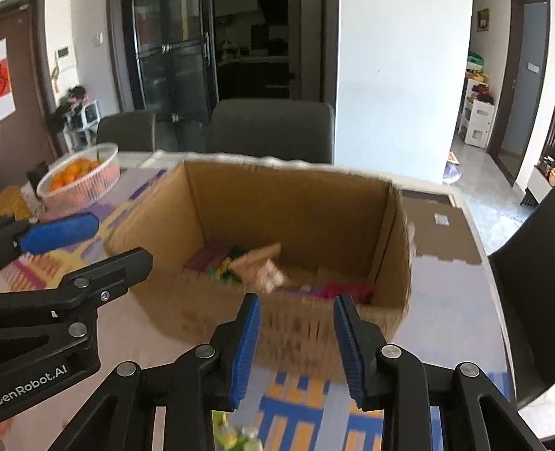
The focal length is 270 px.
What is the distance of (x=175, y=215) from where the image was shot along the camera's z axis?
29.0 centimetres

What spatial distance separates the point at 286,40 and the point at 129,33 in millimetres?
2185

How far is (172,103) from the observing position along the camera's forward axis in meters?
1.634

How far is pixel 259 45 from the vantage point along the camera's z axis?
3.044 metres

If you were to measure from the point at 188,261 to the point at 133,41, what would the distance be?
1.906 metres

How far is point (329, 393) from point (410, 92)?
1244mm

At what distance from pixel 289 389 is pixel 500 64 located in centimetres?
371.5

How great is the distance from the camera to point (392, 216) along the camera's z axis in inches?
8.83

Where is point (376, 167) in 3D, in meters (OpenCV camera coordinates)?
(0.509, -0.304, 1.309)

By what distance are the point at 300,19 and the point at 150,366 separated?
1.574 metres

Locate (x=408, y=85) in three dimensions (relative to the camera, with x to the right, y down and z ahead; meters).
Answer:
(0.585, -0.646, 1.002)

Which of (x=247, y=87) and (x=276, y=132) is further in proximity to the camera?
(x=247, y=87)

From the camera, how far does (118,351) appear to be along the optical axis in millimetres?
263

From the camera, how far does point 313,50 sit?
1191mm

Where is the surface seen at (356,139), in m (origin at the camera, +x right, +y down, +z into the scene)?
(0.389, -0.431, 1.253)

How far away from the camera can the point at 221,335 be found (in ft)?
0.294

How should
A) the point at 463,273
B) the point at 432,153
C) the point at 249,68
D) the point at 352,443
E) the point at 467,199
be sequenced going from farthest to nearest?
the point at 249,68, the point at 467,199, the point at 432,153, the point at 463,273, the point at 352,443

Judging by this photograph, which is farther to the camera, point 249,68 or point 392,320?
point 249,68

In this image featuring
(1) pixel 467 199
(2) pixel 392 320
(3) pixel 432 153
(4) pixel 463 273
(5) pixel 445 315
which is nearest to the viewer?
(2) pixel 392 320

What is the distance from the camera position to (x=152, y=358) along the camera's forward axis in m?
0.260

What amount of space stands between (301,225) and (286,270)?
0.076 m

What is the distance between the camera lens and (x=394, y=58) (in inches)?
37.35

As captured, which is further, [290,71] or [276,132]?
[290,71]
